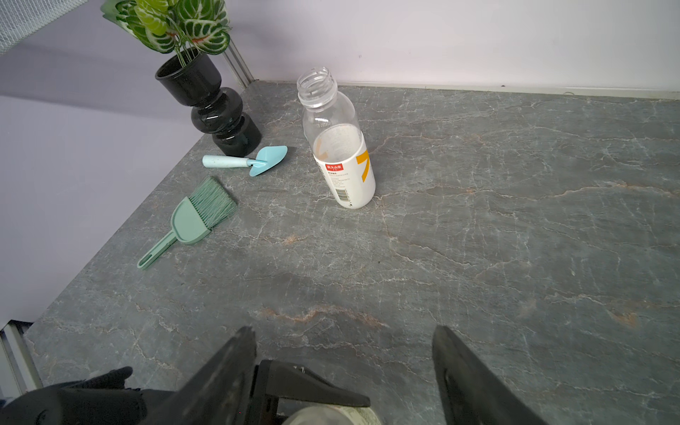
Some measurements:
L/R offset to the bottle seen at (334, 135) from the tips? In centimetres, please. left 1 centimetre
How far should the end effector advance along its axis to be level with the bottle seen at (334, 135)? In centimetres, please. 21 centimetres
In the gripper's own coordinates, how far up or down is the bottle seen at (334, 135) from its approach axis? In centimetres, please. up 4 centimetres
